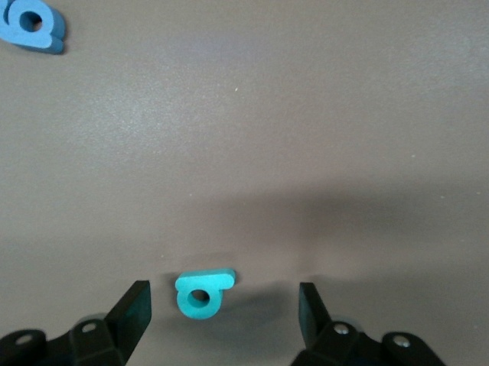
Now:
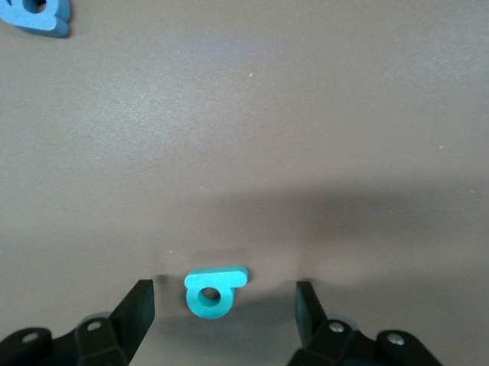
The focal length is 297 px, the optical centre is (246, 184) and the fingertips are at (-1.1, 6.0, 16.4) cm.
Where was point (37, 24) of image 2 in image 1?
[33, 42]
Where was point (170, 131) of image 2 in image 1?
[160, 141]
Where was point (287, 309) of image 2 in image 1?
[273, 309]
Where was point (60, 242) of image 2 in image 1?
[55, 248]
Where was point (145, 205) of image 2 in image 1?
[138, 212]
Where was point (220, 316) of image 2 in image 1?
[209, 317]
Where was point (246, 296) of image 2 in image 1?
[233, 297]
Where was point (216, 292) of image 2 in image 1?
[205, 293]
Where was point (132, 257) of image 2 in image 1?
[125, 262]
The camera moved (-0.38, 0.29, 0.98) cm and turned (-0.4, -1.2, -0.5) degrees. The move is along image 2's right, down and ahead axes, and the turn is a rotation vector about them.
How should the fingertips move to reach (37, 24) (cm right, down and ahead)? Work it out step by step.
In image 1: (33, 42)
Lens distortion: small
Without the rotation = (33, 42) rotated by (0.4, 1.2, 0.5) degrees = (43, 40)
Shift in y = 40 - 24 = 16 px
Pixels from centre = 40 - 184 = -144 px
Depth = (focal length * move down - pixels from centre * move ahead) / shift = (297 * 0.29 - (-144) * 0.98) / 16 = (86.13 - (-141.12)) / 16 = 227.25 / 16 = 14.2 cm
Right of the camera = (x - centre x) * depth / focal length = (37 - 246) * 14.2 / 297 = -10.0 cm
Down from the camera = (y - centre y) * depth / focal length = (24 - 184) * 14.2 / 297 = -7.6 cm
From the fingertips = (right, down, depth) - fingertips = (-10.0, -7.6, 14.2) - (-1.1, 6.0, 16.4) = (-8.9, -13.6, -2.2) cm
Between the fingers? no
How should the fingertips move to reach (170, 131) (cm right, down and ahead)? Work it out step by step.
In image 1: (160, 141)
Lens distortion: small
Without the rotation = (160, 141) rotated by (0.4, 1.2, 0.5) degrees = (167, 138)
Shift in y = 138 - 131 = 7 px, too small to triangulate
Depth ~ 15.2 cm
Right of the camera = (x - centre x) * depth / focal length = (170 - 246) * 15.2 / 297 = -3.9 cm
Down from the camera = (y - centre y) * depth / focal length = (131 - 184) * 15.2 / 297 = -2.7 cm
From the fingertips = (right, down, depth) - fingertips = (-3.9, -2.7, 15.2) - (-1.1, 6.0, 16.4) = (-2.8, -8.7, -1.2) cm
Between the fingers? no
